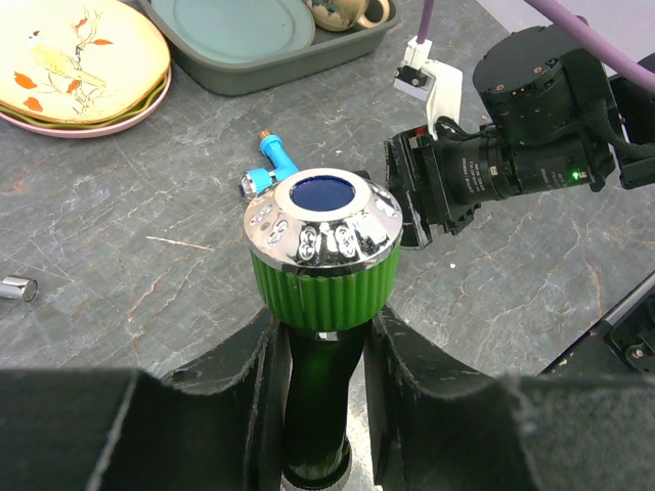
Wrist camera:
The chrome cap near [323, 222] has a width of 0.037 m.
Comparing how far the chrome cap near [323, 222] and the blue faucet near [256, 181] are from the camera, the farther is the blue faucet.
